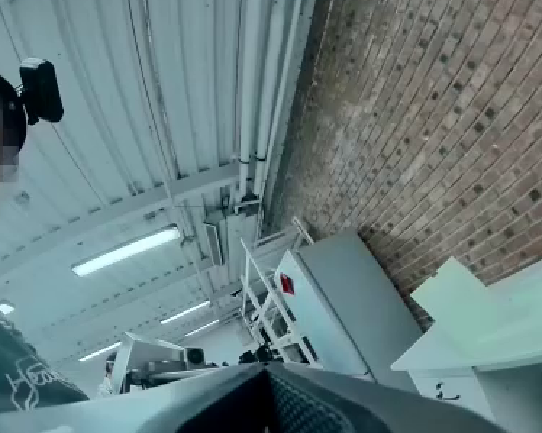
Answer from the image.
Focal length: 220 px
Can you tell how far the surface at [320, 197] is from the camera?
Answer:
1.85 metres
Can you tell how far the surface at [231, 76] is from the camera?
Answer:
1.69 metres
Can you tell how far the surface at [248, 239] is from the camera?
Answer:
3.18 metres
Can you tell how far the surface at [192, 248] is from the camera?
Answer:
3.22 metres
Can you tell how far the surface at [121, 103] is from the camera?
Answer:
1.37 metres
